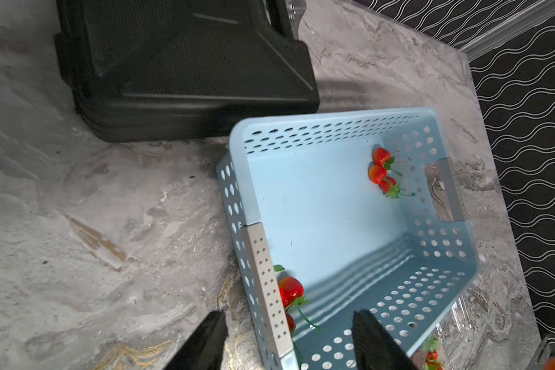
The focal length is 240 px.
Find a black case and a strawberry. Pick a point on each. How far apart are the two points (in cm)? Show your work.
Black case: at (176, 60), depth ~ 16.3 cm
Strawberry: at (377, 172), depth ~ 35.0 cm
Difference across the image ~ 20.9 cm
Depth difference = 35.0 - 16.3 = 18.7 cm
Total distance = sqrt(difference across the image**2 + depth difference**2) = sqrt(20.9**2 + 18.7**2) = 28.0 cm
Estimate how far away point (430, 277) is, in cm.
32.2
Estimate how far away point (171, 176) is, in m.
0.21
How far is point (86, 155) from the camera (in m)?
0.18
